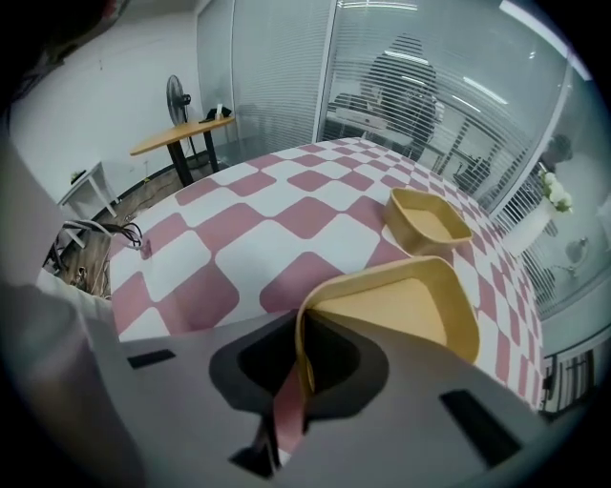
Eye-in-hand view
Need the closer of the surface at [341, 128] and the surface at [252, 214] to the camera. the surface at [252, 214]
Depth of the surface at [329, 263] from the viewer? around 159mm
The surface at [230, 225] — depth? around 179mm
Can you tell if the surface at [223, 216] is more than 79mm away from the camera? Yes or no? yes
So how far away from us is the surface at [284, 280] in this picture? around 141mm
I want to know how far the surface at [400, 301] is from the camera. around 131mm
